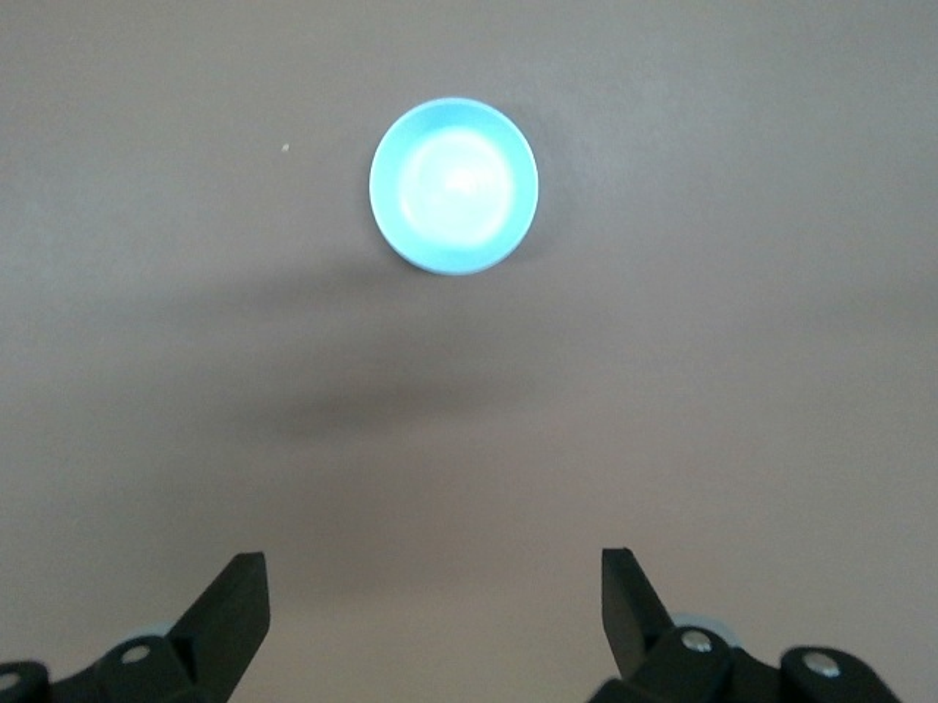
<question>To pick up the blue bowl at x=452, y=185, how wide is it across?</question>
<answer>To fit around the blue bowl at x=452, y=185, the fingers should spread 13cm.</answer>
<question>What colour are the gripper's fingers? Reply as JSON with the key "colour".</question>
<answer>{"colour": "black"}</answer>
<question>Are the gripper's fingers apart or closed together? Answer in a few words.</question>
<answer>Apart, wide open</answer>
<question>I want to know how far the blue bowl at x=452, y=185 is from the camera.</question>
<answer>The blue bowl at x=452, y=185 has a depth from the camera of 44cm.</answer>
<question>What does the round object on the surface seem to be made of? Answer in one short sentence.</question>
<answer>It seems to be made of plastic.</answer>
